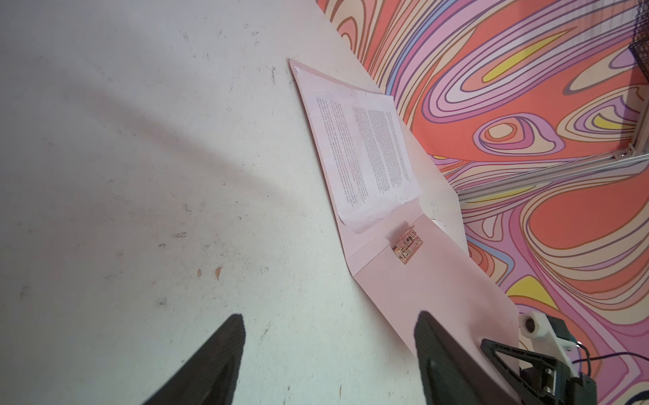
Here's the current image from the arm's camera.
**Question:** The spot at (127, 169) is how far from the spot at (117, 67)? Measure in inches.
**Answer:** Around 2.6 inches

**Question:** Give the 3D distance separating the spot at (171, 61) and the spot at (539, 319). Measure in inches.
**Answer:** Around 21.1 inches

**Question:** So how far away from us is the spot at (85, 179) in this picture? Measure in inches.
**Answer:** Around 4.8 inches

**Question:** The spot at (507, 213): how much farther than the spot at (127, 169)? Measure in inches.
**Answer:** Around 25.3 inches

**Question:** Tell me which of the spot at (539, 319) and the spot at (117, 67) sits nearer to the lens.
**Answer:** The spot at (117, 67)

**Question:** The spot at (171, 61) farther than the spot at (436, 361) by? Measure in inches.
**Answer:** Around 3.8 inches

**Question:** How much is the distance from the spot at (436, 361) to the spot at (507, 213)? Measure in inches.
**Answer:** Around 36.0 inches

